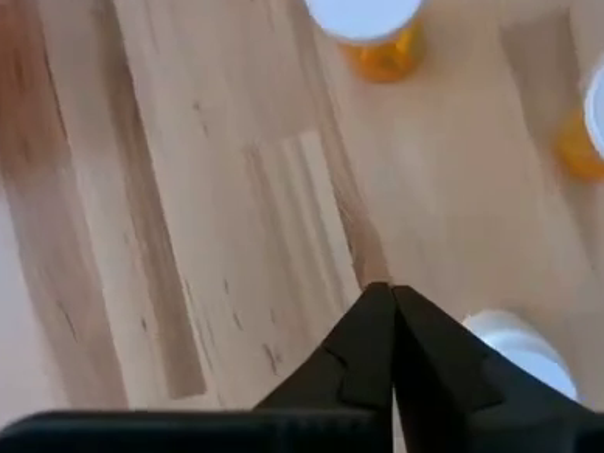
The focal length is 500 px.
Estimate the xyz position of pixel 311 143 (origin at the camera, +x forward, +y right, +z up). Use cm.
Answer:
(24.4, 0.5, 4.0)

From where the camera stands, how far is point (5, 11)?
0.290 metres

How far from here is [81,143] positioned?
0.277 metres

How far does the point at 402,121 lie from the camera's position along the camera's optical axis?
233 mm

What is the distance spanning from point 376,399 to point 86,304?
0.809 feet

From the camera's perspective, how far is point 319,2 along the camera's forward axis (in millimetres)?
177

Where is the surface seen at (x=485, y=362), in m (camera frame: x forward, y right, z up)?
(0.069, 0.026, -0.019)

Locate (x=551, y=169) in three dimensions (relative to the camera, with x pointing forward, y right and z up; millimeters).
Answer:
(215, 112, 25)

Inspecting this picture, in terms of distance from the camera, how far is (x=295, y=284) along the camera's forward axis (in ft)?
0.804

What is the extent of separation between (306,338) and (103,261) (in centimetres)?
11.5

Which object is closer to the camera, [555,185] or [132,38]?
[555,185]

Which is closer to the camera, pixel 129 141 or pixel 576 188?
pixel 576 188

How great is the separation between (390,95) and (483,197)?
0.212ft

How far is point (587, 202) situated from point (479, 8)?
0.101 meters

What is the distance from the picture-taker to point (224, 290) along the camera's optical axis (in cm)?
25.5

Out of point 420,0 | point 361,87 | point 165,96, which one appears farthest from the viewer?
point 165,96

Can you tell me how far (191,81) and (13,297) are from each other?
15.2 centimetres

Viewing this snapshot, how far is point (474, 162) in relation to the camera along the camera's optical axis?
224mm

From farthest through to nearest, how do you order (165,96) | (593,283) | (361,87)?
(165,96) > (361,87) > (593,283)

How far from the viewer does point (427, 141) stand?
229mm

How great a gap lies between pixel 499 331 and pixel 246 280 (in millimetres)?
122

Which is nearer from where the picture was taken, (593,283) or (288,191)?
(593,283)

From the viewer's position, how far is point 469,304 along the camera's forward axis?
0.223 m
